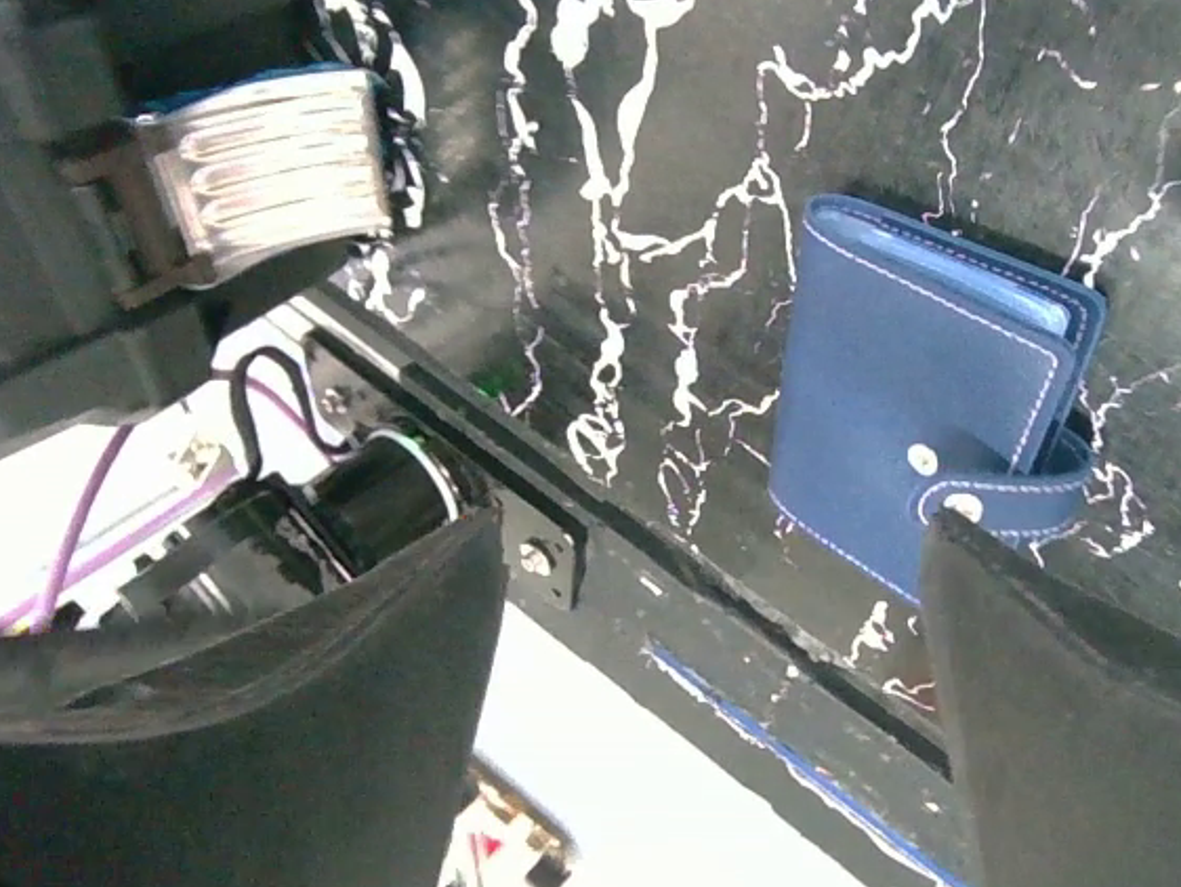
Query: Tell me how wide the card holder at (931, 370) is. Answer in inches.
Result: 3in
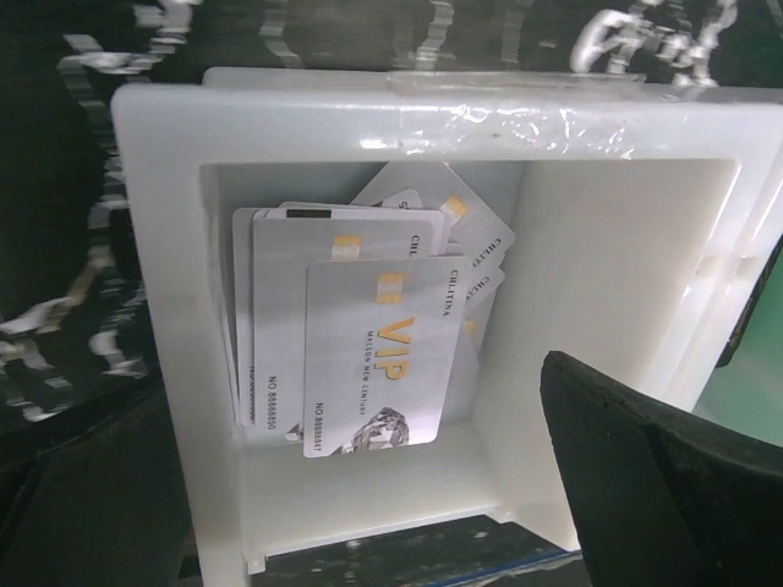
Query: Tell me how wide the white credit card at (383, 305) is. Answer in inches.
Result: 2in
